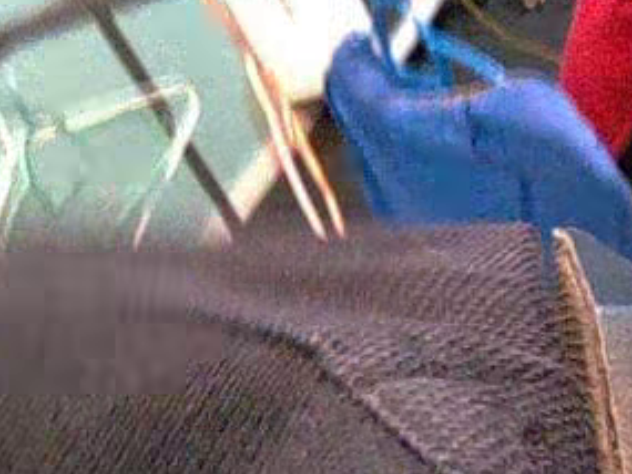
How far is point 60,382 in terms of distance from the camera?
0.300 feet

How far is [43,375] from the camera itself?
9.3 cm

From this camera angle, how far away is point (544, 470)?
0.223ft

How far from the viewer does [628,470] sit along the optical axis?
0.07 meters

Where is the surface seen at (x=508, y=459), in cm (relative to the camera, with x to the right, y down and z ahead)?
(1.4, 1.6, 6.7)

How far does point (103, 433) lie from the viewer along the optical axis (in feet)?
0.28

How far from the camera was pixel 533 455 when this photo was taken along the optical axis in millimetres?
69

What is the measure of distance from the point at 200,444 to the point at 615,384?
3.5 cm

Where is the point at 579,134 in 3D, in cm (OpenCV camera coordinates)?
(11.2, -4.3, 37.1)

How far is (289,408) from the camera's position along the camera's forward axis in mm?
78

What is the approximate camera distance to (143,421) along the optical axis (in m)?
0.09

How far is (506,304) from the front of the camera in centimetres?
8.5

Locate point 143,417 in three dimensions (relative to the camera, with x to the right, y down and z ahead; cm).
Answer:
(-1.5, 1.6, 8.5)
